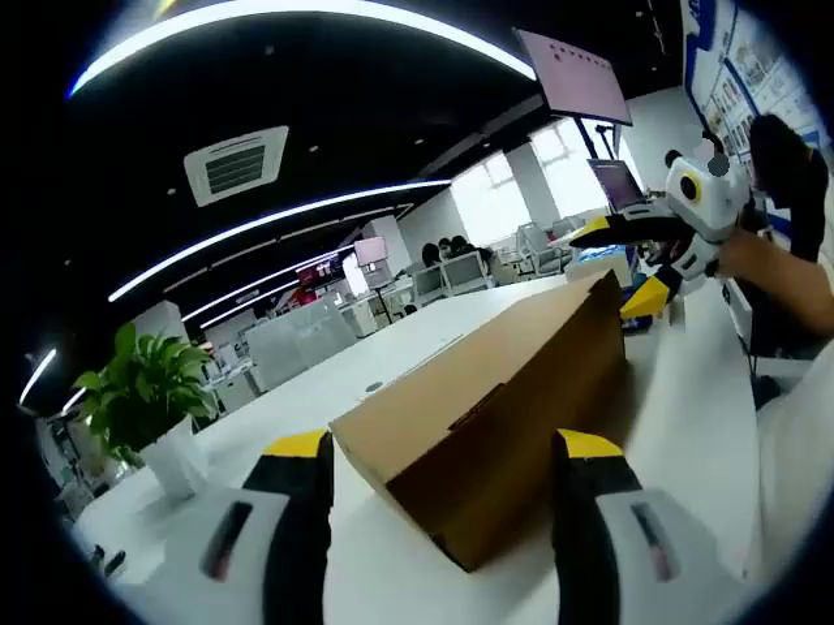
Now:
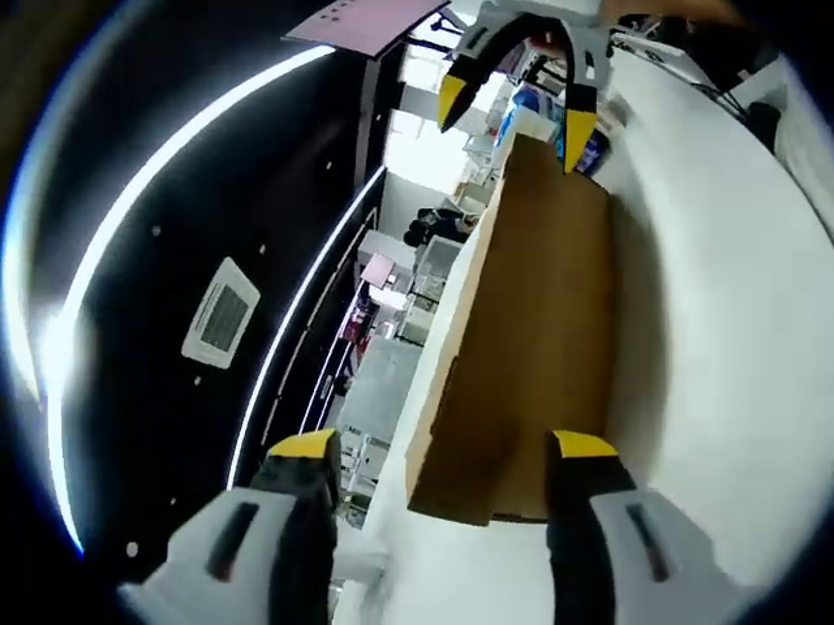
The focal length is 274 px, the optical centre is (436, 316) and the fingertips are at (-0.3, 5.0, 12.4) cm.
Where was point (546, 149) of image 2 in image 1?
[617, 293]
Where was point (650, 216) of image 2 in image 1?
[647, 392]
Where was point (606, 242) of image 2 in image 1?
[606, 386]
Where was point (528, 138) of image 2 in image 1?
[614, 277]
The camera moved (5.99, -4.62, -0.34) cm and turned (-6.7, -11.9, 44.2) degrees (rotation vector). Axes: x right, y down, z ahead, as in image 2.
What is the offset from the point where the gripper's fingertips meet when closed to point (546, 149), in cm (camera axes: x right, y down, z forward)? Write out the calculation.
Match in image 1: (617, 293)
Lens distortion: too large to triangulate
Depth ≈ 20.9 cm
Right of the camera ≈ 10.4 cm
Down from the camera ≈ -15.9 cm
From the fingertips = (right, down, depth) − fingertips = (10.4, -15.9, 20.9) − (-0.3, 5.0, 12.4) = (10.7, -20.9, 8.5) cm
If I closed now, would that point be between the fingertips? no
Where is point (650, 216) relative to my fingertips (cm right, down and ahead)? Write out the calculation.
Match in image 1: (647, 392)
Lens distortion: too large to triangulate
Depth ≈ 16.0 cm
Right of the camera ≈ 17.3 cm
Down from the camera ≈ -8.1 cm
From the fingertips = (right, down, depth) − fingertips = (17.3, -8.1, 16.0) − (-0.3, 5.0, 12.4) = (17.6, -13.1, 3.6) cm
If I closed now, would that point be between the fingertips? no
